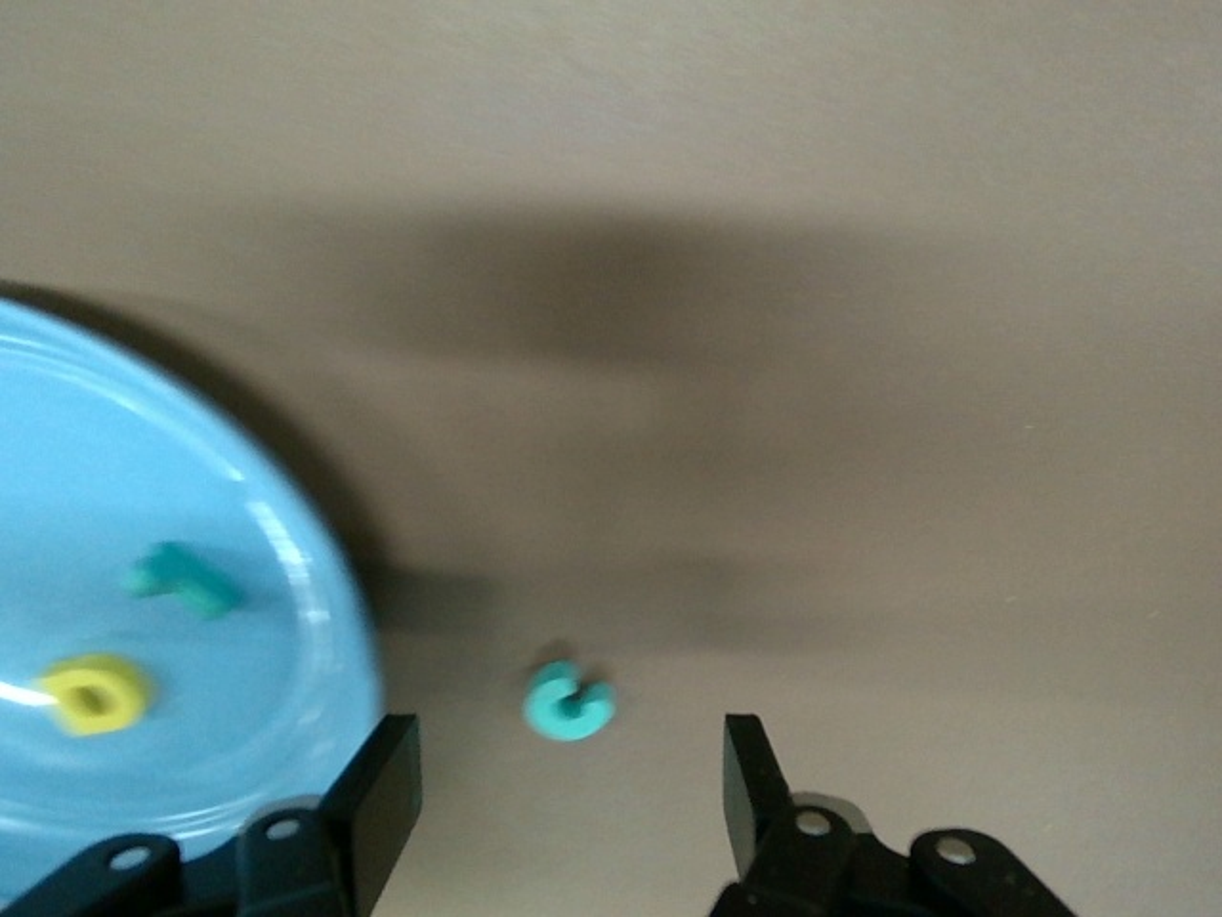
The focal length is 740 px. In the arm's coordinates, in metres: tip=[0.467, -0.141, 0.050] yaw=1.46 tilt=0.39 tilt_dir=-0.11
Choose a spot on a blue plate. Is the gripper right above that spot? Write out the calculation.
Blue plate: pixel (121, 467)
Where the gripper would land: (580, 594)
Gap right in the image ≈ -0.118 m
Gap up in the image ≈ 0.045 m
Image right, in the arm's axes = (cos(yaw), sin(yaw)) = (cos(1.46), sin(1.46)) = (0.111, 0.994)
Image up, in the arm's axes = (-sin(yaw), cos(yaw)) = (-0.994, 0.111)
Move = gap right × image right + gap up × image up = -0.118 × (0.111, 0.994) + 0.045 × (-0.994, 0.111) = (-0.058, -0.112) m
New position = tip + move = (0.467, -0.141) + (-0.058, -0.112) = (0.409, -0.253) m
Distance to move = √((-0.058)² + (-0.112)²) = 0.126 m
Lined up (within 0.02 m)? 0.126 ≥ 0.02, so no
